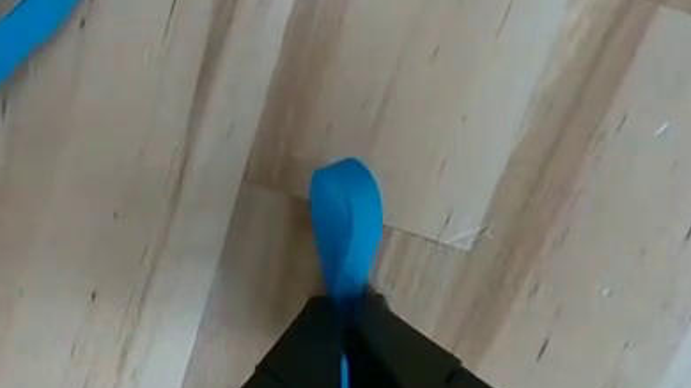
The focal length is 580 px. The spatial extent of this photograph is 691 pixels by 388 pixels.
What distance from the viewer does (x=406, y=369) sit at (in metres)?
0.07

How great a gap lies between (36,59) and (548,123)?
0.09m

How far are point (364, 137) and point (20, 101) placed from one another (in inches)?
2.35

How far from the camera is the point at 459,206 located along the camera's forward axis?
0.10m

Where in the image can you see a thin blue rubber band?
[344, 220]

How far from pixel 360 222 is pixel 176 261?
0.03 metres

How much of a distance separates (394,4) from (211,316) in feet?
0.21

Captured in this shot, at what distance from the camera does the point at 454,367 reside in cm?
7.5

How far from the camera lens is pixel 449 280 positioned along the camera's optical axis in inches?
4.10

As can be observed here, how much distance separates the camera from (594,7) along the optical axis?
0.10 meters

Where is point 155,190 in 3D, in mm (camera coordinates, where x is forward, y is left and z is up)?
(99, 34, 1)

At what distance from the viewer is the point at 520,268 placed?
104mm

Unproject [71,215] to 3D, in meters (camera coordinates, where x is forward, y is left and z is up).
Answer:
(0.099, 0.049, -0.004)

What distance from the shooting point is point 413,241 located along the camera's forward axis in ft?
0.34

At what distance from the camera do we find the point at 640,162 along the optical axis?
0.333 ft
